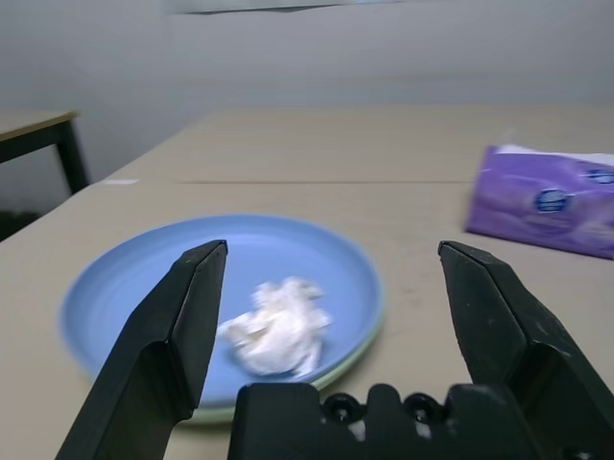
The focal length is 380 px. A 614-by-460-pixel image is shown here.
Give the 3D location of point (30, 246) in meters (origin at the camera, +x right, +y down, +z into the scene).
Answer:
(-0.262, 0.016, 0.349)

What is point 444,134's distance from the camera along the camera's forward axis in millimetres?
703

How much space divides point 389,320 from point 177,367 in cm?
18.6

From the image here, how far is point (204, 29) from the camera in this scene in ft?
4.311

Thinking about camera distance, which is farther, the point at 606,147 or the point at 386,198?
the point at 606,147

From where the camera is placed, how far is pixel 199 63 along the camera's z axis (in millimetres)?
1370

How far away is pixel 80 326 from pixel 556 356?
0.727 ft

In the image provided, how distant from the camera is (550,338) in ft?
0.253

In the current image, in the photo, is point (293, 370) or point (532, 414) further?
point (293, 370)

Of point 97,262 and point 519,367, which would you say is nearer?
point 519,367

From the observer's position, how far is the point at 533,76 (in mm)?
1271

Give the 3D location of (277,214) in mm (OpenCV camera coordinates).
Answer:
(-33, -17, 402)

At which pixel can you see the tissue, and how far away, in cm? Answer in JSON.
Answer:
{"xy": [275, 325], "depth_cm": 18.5}

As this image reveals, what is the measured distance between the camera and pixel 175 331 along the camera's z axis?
7.9 centimetres

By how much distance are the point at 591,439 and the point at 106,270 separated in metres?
0.264

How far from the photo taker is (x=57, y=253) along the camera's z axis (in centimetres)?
33.4

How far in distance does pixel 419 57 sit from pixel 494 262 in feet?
4.528

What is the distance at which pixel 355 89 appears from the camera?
4.479 feet
